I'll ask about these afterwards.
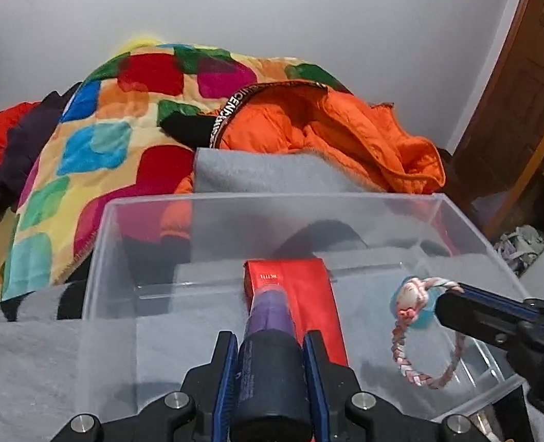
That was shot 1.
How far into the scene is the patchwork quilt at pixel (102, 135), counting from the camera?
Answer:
About 49.6 centimetres
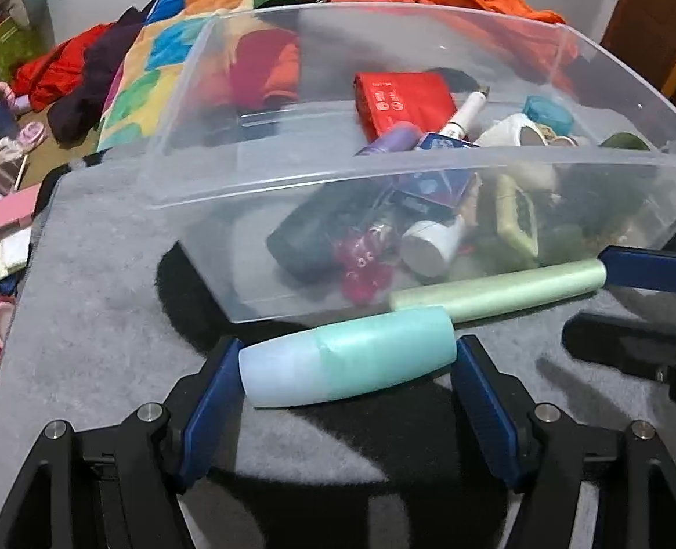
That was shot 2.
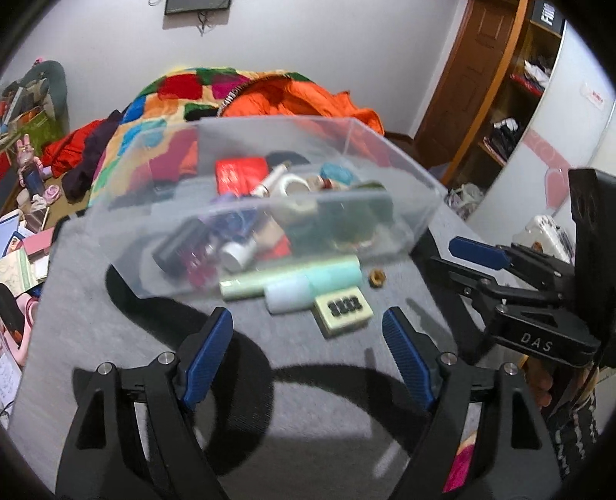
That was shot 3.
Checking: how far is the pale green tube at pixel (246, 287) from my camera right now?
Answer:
About 15.2 centimetres
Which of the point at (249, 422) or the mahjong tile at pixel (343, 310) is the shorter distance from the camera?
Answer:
The point at (249, 422)
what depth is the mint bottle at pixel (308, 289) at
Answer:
About 15.0 centimetres
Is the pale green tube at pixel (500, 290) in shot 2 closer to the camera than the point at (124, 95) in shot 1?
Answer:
Yes
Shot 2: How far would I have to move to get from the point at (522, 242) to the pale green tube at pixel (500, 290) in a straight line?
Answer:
About 2.0 centimetres
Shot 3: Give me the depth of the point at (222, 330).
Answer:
About 9.8 centimetres
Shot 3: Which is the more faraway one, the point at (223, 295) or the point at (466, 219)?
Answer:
The point at (466, 219)
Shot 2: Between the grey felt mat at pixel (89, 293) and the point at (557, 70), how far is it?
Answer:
About 34.0 centimetres
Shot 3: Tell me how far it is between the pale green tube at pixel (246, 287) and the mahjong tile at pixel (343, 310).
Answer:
About 6.5 centimetres
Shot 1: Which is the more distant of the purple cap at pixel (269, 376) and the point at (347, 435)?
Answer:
The purple cap at pixel (269, 376)
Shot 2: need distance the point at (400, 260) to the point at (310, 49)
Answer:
About 15.1 centimetres
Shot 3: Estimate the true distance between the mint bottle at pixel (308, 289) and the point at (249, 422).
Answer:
About 9.1 centimetres
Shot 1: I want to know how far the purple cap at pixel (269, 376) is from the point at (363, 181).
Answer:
About 37.0 centimetres
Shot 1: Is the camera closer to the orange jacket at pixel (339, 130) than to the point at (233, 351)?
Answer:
No
